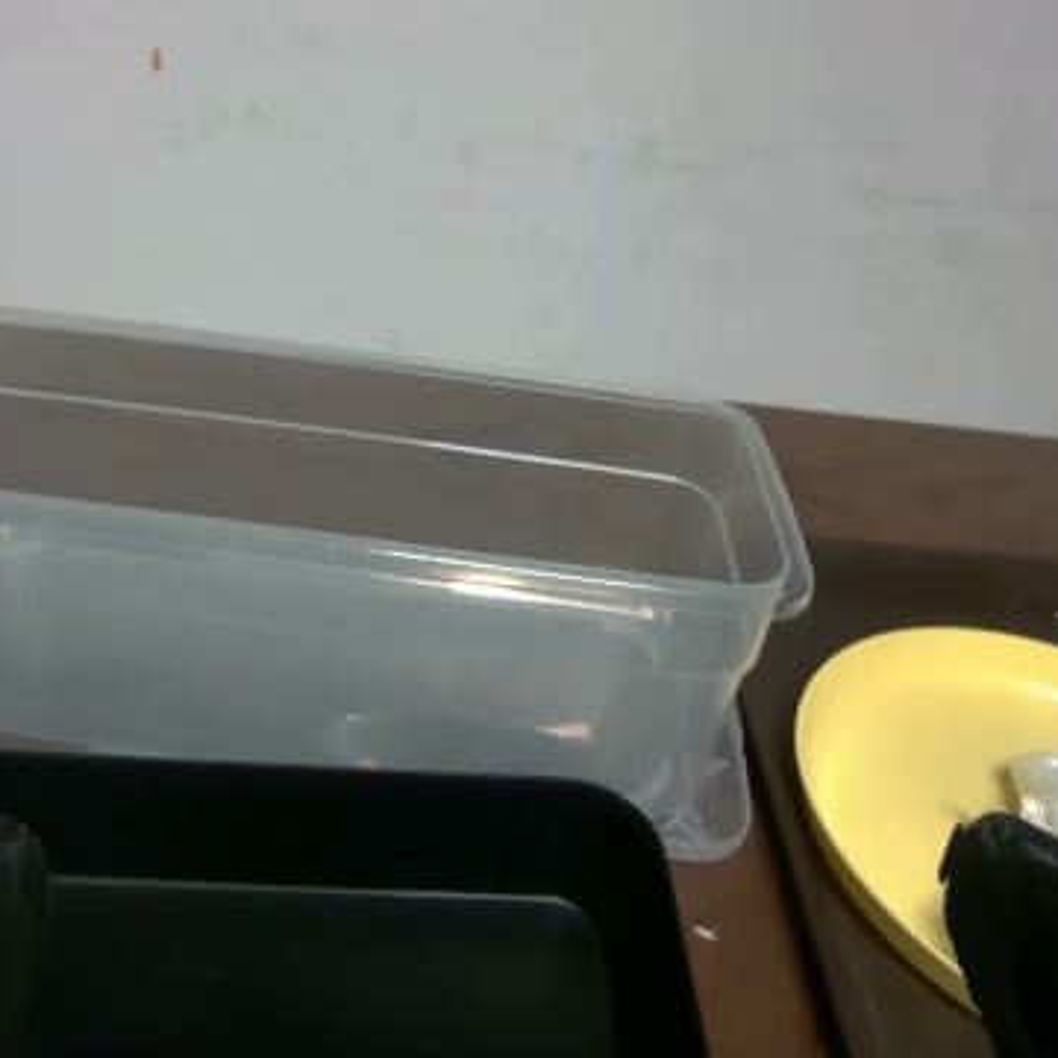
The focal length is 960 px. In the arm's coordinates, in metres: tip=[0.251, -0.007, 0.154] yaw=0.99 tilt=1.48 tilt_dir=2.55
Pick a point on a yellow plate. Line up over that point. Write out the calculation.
Yellow plate: at (936, 700)
Going straight down, the gripper lands: below the image
Gap right in the image ≈ 0.189 m
Gap up in the image ≈ 0.215 m
Image right, in the arm's axes = (cos(yaw), sin(yaw)) = (cos(0.99), sin(0.99)) = (0.549, 0.836)
Image up, in the arm's axes = (-sin(yaw), cos(yaw)) = (-0.836, 0.549)
Move = gap right × image right + gap up × image up = 0.189 × (0.549, 0.836) + 0.215 × (-0.836, 0.549) = (-0.076, 0.276) m
Goal = tip + move = (0.251, -0.007) + (-0.076, 0.276) = (0.175, 0.269) m
Length of the move = √((-0.076)² + 0.276²) = 0.286 m
Lined up already (within 0.02 m)? 0.286 ≥ 0.02, so no
